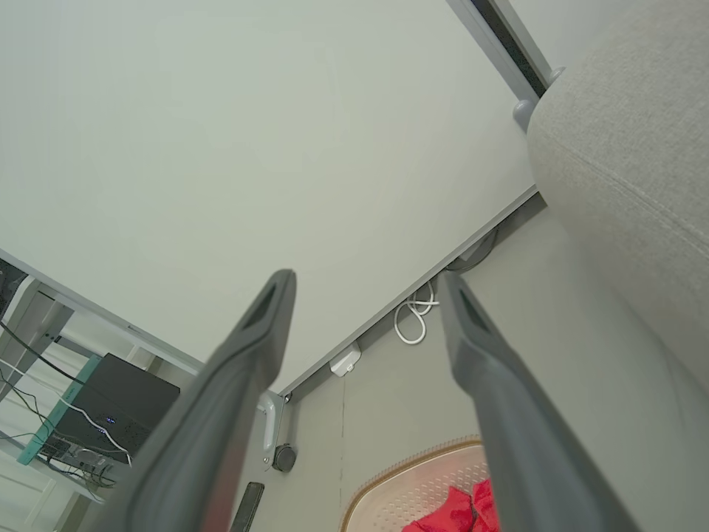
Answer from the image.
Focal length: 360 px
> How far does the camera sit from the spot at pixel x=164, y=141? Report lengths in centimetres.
Its depth is about 66.2 cm.
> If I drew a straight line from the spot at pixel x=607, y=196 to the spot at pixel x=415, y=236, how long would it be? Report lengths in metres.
That's roughly 0.521 m.
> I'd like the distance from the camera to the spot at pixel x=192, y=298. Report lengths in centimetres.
Around 85.3 cm.
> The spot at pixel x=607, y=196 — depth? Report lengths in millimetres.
Somewhere near 270 mm.
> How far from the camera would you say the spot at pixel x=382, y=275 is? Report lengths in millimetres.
Somewhere near 838 mm.
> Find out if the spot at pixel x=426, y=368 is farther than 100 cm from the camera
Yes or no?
No
